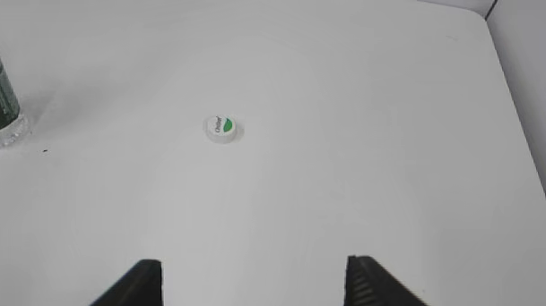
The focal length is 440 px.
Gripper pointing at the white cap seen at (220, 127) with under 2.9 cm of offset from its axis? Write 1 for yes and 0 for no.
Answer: 0
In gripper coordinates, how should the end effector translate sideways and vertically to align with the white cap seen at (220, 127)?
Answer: left by 3.2 cm and down by 4.7 cm
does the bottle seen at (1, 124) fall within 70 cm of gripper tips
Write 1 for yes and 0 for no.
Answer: 1
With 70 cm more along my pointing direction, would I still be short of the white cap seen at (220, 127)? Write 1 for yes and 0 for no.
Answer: 0
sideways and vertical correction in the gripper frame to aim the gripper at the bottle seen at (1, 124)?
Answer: left by 22.5 cm and down by 3.2 cm
